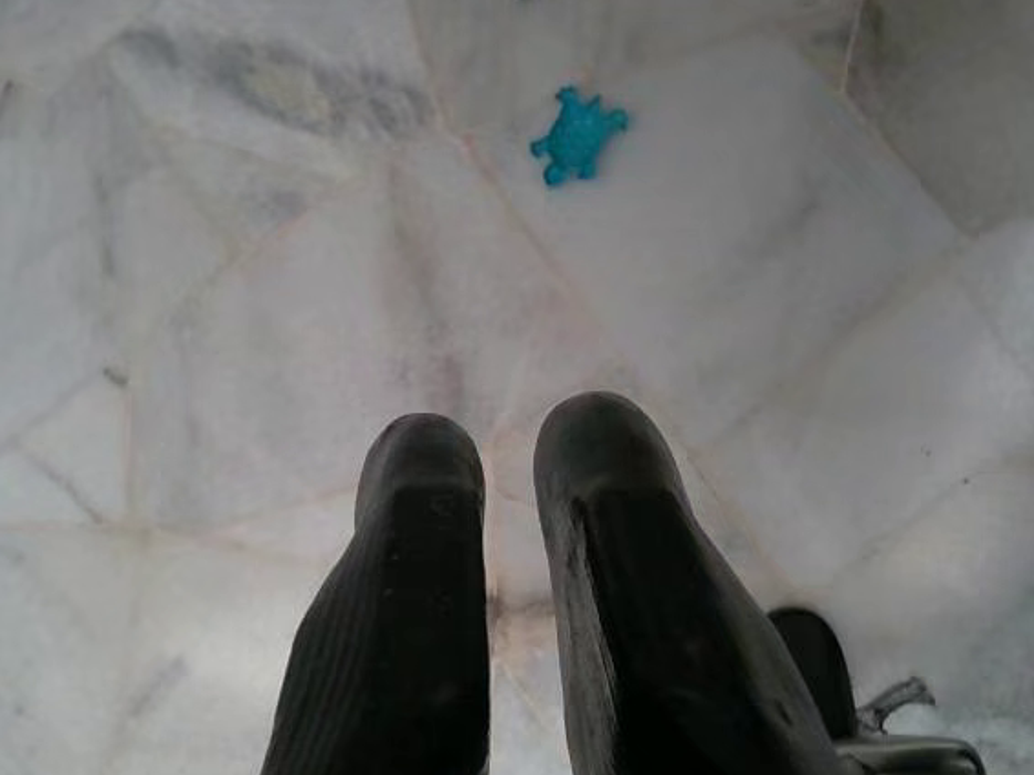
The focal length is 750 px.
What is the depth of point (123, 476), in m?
0.78
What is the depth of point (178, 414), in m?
0.77
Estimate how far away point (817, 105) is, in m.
0.65
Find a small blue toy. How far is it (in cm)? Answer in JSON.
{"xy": [585, 128], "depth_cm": 67.7}
